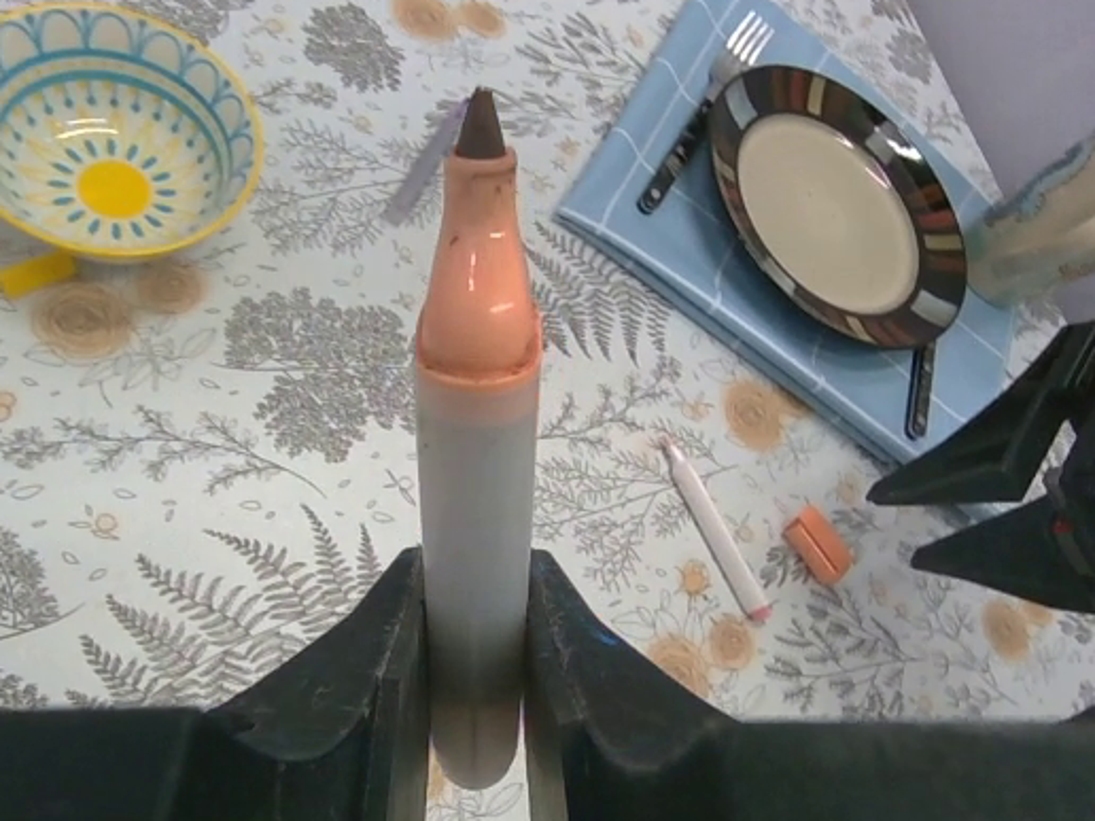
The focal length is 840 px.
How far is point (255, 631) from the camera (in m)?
0.347
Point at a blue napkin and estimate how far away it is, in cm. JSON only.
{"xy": [682, 249], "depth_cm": 51.5}
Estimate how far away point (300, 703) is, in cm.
8.0
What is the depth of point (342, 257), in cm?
42.3
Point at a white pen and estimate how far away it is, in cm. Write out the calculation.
Pixel: (686, 480)
Opposite edges: (663, 437), (763, 617)
Span in pixels = sqrt((763 - 663)^2 + (617 - 437)^2) = 206 px
Real span: about 11.1 cm
Depth = focal length * real span / span in pixels = 840 * 11.1 / 206 = 45.3 cm
